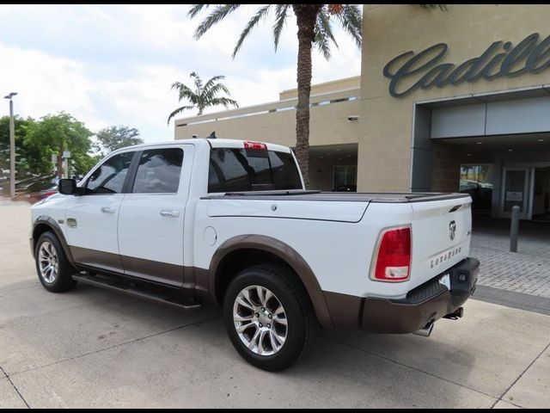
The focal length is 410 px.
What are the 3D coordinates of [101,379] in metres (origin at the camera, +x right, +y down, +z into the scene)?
(-1.33, 1.33, 3.18)

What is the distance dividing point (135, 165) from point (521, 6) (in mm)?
10315

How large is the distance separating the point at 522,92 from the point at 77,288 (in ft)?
35.0

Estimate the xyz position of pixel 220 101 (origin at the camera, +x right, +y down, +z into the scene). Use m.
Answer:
(-4.02, -7.75, 30.42)

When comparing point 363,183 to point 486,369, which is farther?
point 363,183

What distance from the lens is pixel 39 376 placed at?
321cm

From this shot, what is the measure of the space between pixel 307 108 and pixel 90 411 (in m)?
9.75

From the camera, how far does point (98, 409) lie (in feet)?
9.18

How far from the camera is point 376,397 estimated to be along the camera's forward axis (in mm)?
3018

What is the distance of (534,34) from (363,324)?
10166 mm

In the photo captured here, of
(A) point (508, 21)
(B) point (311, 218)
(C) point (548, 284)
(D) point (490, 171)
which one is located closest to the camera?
(B) point (311, 218)

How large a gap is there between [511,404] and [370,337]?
1.38m

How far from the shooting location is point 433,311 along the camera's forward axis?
297 centimetres

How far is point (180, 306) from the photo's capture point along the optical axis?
3.78 meters

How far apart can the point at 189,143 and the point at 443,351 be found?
10.3 feet

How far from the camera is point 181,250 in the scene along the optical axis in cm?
387

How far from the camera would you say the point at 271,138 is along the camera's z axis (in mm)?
18594

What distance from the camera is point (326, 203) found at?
300cm

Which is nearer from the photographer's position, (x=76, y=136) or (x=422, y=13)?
(x=422, y=13)

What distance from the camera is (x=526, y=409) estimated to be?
9.46ft

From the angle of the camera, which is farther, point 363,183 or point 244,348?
point 363,183

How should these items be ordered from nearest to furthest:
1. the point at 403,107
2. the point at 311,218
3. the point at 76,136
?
the point at 311,218 < the point at 403,107 < the point at 76,136

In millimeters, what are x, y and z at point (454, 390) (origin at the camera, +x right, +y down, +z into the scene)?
(1361, 1394, 3139)
